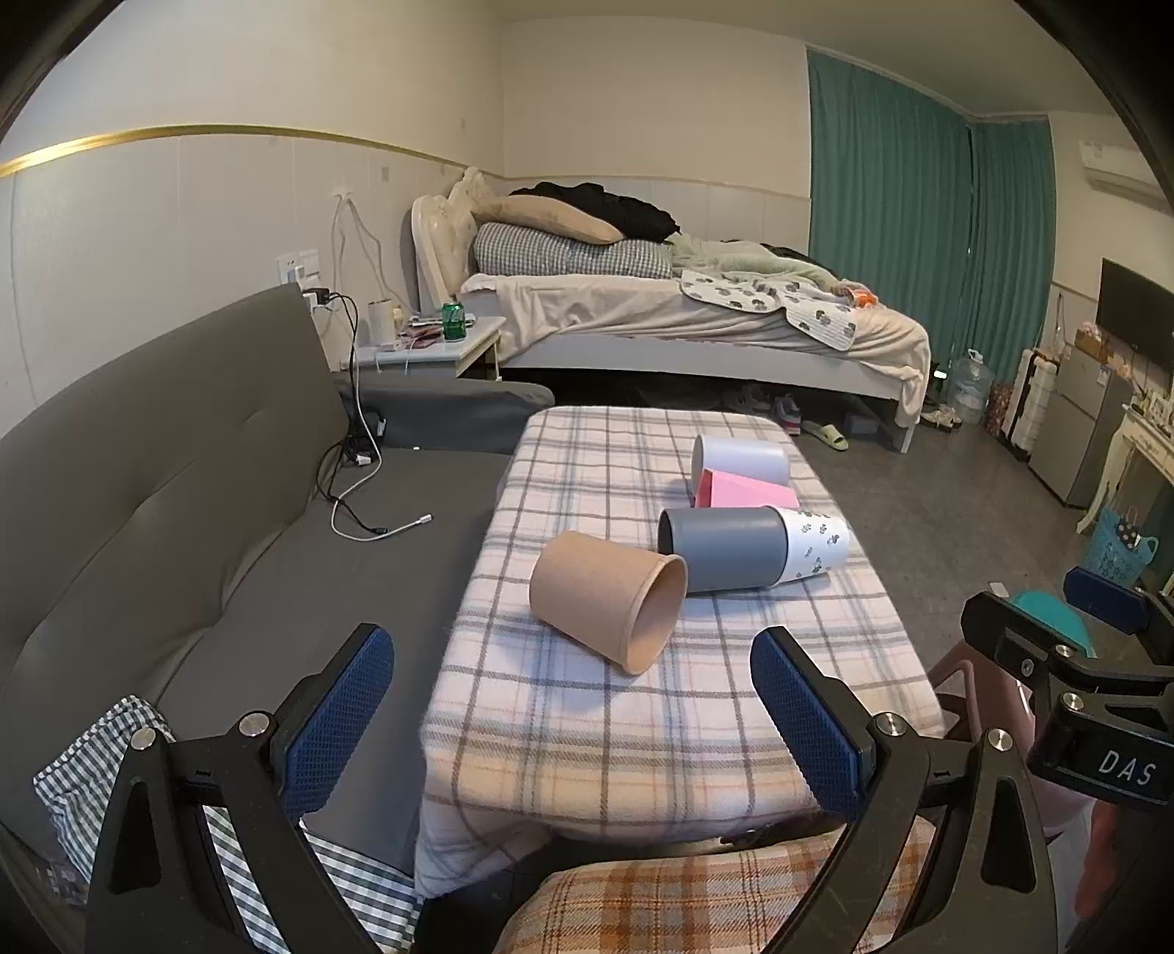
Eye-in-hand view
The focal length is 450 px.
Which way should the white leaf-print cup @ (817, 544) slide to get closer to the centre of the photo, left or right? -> Left
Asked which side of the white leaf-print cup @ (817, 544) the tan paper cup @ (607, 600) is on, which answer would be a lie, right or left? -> Right
